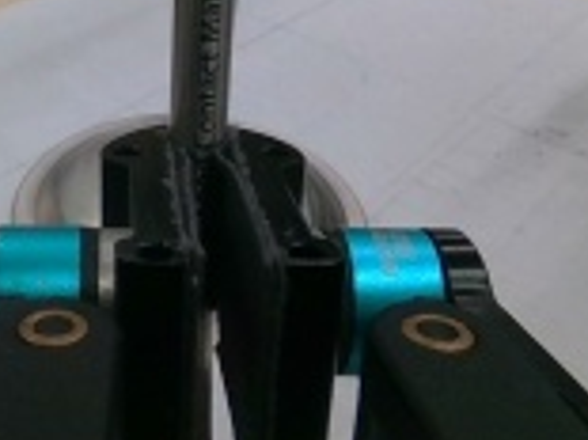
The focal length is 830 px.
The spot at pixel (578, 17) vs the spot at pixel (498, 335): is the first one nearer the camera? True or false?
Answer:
false
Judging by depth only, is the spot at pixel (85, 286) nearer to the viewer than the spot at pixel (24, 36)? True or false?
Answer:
true
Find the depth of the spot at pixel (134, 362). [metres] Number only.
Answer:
0.082
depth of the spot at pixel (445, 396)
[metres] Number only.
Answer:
0.067
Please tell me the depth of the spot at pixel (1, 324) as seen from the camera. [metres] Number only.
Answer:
0.068
